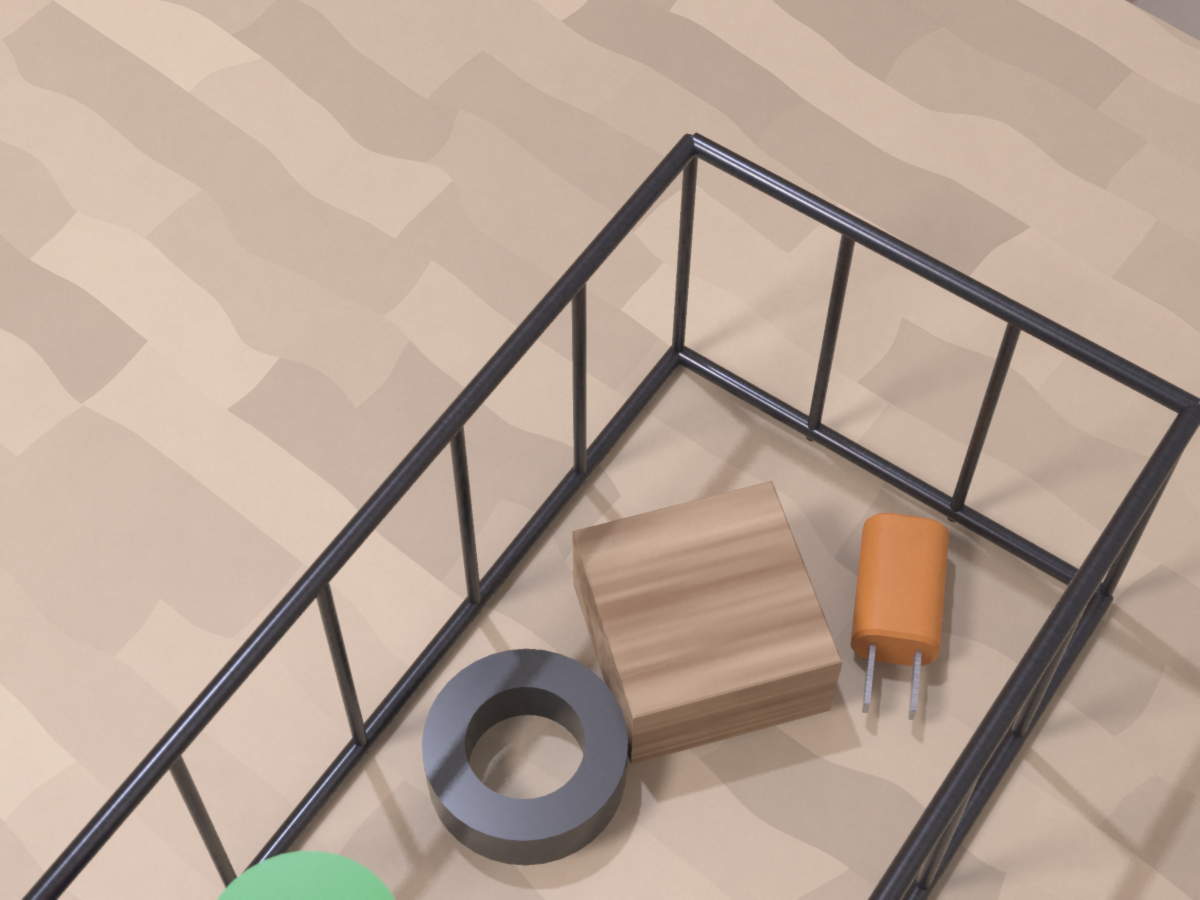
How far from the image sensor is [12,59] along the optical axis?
0.675m

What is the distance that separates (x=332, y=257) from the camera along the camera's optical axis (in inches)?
24.91

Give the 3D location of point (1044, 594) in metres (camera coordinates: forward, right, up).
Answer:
(0.572, 0.128, -0.042)

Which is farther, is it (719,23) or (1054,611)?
(719,23)

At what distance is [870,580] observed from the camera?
55.4 cm

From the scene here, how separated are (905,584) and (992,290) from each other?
96 mm

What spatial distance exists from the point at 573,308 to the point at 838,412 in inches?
4.83

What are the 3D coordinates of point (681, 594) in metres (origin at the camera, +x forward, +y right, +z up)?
(0.535, 0.022, -0.039)

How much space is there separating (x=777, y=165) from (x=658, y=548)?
6.67 inches

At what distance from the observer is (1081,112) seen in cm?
66.5

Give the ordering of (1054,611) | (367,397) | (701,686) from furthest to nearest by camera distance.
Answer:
(367,397) > (701,686) > (1054,611)

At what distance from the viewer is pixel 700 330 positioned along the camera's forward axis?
2.031ft

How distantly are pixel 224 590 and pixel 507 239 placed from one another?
14.9cm

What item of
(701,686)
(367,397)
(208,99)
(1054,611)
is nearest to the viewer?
(1054,611)

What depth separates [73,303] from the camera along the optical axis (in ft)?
2.044

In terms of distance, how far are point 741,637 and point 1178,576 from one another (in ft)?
0.455

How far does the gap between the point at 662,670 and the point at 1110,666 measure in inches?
5.23

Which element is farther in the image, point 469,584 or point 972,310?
point 972,310

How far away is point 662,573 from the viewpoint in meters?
0.538

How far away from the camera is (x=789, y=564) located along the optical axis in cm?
53.9

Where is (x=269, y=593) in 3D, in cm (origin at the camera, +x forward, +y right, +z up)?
(57.1, -9.5, -4.1)

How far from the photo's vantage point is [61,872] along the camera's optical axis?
418mm
